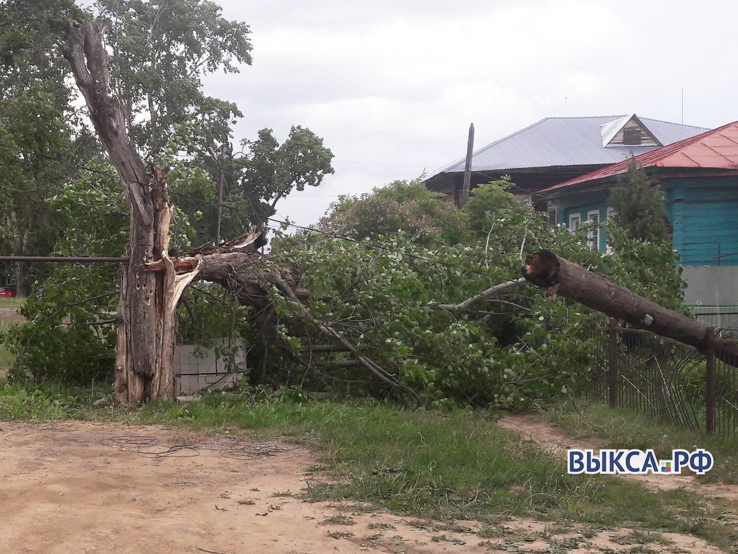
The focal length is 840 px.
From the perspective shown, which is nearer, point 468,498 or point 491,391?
point 468,498

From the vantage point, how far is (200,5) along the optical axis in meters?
33.8

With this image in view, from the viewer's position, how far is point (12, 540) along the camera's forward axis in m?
4.47

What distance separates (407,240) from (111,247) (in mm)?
4042

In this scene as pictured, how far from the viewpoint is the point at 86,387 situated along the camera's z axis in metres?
10.3

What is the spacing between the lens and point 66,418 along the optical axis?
27.3 feet

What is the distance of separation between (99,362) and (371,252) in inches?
146

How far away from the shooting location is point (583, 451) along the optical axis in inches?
283

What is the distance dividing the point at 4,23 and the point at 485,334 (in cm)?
1797

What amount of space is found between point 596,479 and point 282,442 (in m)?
2.75

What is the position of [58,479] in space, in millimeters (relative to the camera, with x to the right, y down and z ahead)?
(-2143, 1396, 5807)

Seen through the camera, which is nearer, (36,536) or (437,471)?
(36,536)

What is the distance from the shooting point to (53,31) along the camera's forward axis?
25.2 metres

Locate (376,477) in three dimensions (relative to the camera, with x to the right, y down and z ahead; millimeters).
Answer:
(52, 1437, 6004)

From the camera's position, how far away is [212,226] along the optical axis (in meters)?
32.0

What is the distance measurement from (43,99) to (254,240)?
1039 cm

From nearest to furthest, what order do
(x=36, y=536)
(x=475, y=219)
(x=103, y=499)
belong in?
(x=36, y=536), (x=103, y=499), (x=475, y=219)

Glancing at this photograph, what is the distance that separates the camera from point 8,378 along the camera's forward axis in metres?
10.2

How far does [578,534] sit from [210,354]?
20.6ft

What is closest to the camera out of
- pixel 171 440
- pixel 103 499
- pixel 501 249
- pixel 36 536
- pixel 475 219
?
pixel 36 536

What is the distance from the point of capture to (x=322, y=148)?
1332 inches

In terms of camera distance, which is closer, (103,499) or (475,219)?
(103,499)

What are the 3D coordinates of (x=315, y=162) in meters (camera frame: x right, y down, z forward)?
(-2.15, -4.60, 33.59)
